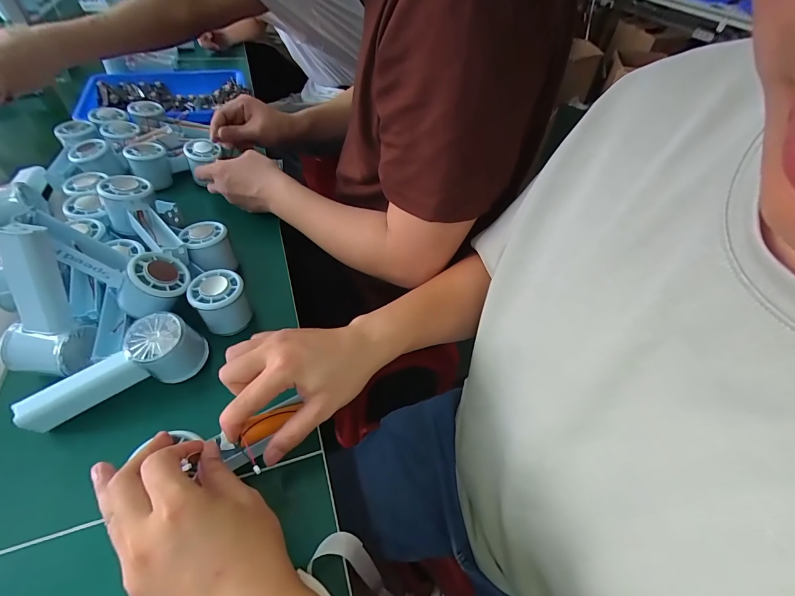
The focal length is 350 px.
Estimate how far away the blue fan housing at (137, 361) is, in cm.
34.4
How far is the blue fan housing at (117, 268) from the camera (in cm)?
37.6
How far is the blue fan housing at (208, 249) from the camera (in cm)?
45.7
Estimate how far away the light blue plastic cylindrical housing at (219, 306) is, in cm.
41.1
